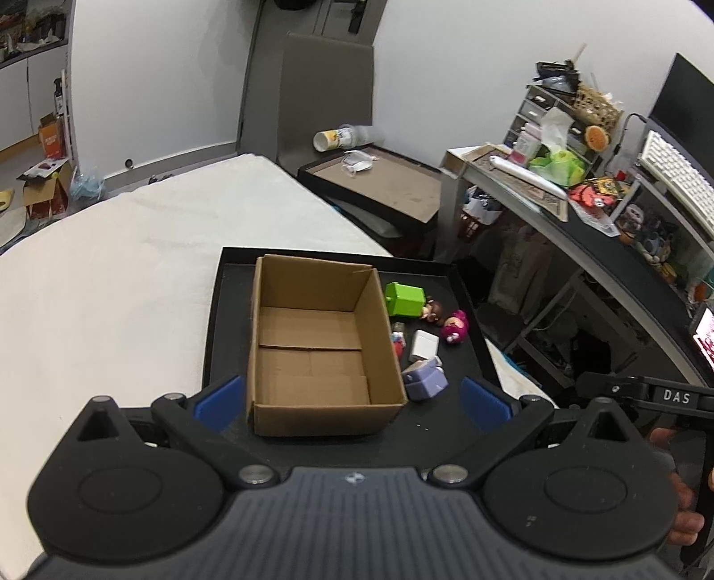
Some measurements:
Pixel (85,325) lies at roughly 35.1 centimeters from the camera.
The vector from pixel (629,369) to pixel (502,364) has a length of 46.5 centimeters.
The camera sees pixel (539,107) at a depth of 56.1 centimeters.
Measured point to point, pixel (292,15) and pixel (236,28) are 30.9 centimeters apart.
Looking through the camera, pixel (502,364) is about 48.5 centimeters away.
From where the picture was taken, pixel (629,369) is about 59.6 centimeters away.
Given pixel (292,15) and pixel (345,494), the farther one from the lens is pixel (292,15).
